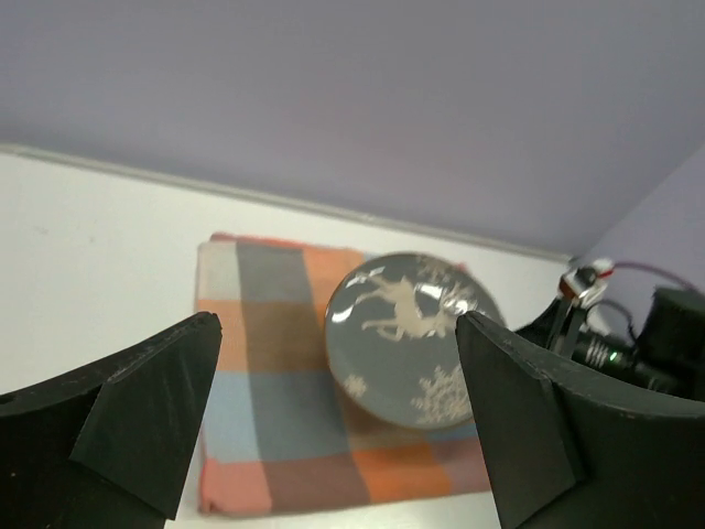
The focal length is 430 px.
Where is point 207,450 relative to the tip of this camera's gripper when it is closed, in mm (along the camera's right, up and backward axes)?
(-136, -155, -261)

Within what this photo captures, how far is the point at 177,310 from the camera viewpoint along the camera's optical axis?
1.663 feet

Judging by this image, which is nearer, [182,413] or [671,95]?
[182,413]

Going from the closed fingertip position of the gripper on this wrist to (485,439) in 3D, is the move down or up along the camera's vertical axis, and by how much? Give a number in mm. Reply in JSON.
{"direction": "down", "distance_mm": 32}

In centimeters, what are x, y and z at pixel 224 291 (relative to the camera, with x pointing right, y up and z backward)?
(-16.7, -2.6, -54.6)

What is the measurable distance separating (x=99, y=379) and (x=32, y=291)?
46.9 centimetres

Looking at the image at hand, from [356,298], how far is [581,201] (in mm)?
616

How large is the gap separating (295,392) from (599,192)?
0.731m

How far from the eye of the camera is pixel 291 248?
0.650 m

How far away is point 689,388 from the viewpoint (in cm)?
38.9

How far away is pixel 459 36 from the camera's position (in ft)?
1.912

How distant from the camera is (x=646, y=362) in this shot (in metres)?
0.410

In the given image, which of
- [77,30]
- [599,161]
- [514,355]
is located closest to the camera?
[514,355]

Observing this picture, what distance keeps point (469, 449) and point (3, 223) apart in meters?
0.618

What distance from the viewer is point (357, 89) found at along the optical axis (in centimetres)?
61.7

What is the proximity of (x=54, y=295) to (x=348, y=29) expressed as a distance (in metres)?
0.472

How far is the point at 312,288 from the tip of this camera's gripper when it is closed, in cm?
46.5

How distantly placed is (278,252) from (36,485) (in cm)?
57.3

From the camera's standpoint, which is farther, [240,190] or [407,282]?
[240,190]

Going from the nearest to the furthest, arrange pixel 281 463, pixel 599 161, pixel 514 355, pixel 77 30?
pixel 514 355
pixel 281 463
pixel 77 30
pixel 599 161

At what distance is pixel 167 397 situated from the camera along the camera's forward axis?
109mm

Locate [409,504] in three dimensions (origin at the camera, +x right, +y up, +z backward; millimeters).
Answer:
(57, -250, -458)

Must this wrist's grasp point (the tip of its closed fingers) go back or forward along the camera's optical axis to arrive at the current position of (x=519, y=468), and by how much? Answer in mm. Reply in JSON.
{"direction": "back", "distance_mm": 52}

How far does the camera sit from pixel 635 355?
1.371ft

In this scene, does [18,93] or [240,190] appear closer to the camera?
[18,93]

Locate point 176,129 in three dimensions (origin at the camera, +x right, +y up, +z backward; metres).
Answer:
(-0.258, 0.204, -0.618)

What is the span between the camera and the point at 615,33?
61.2 cm
